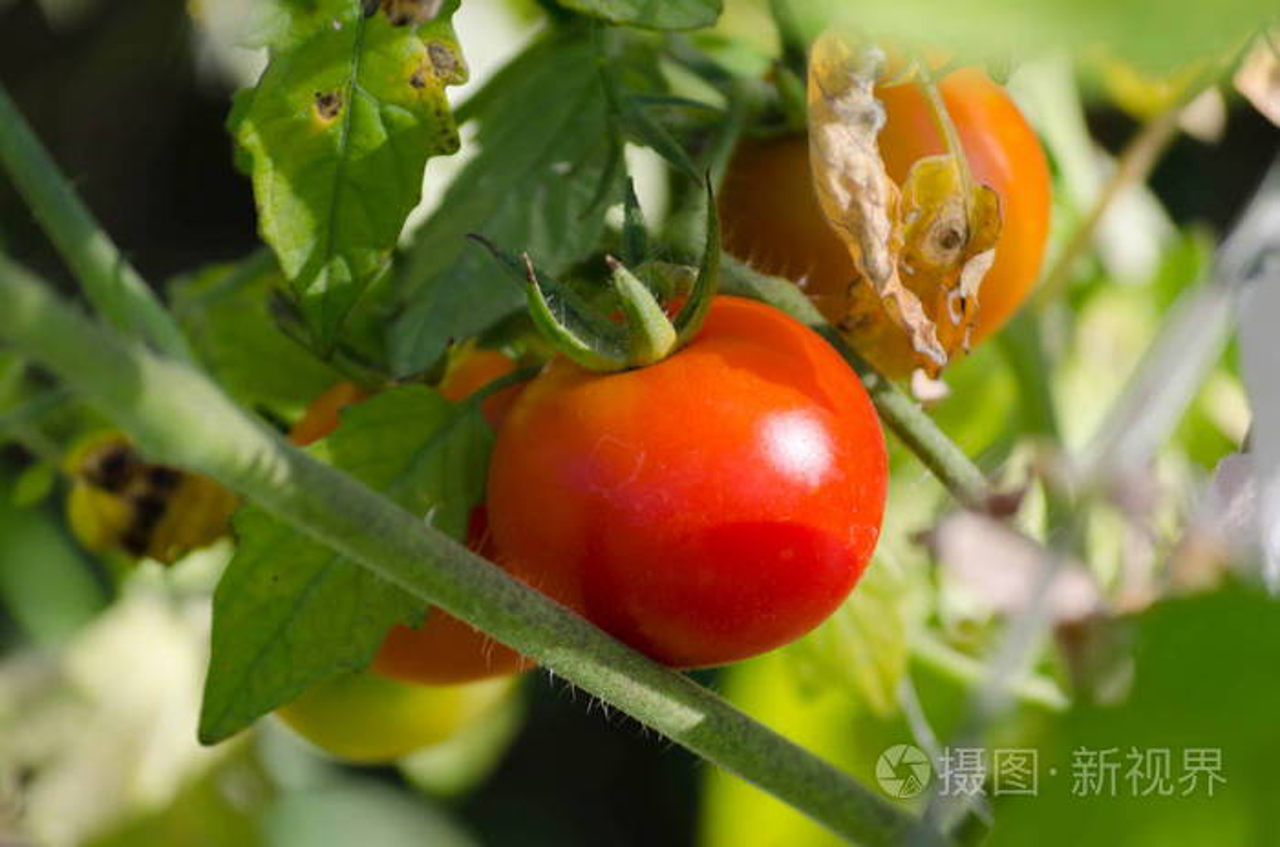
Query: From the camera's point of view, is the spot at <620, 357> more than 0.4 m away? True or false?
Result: False.
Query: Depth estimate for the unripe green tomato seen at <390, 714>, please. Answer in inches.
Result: 15.1
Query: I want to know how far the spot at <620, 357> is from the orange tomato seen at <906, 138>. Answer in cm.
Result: 5.7
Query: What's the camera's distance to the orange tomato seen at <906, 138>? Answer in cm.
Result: 33.3
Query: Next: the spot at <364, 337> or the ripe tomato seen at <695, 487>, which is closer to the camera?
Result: ripe tomato seen at <695, 487>
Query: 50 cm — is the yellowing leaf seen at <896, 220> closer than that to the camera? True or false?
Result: True.
